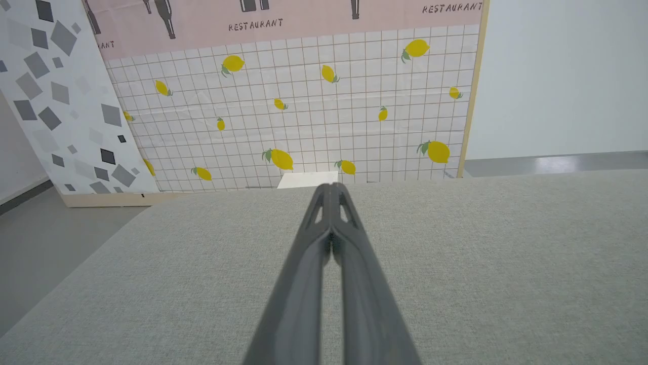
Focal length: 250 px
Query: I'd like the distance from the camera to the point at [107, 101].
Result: 0.932m
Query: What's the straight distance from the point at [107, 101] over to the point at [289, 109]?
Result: 0.710m
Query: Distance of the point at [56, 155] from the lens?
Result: 1.071m
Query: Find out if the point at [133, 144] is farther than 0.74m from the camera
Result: Yes
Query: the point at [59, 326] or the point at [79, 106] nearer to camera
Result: The point at [59, 326]
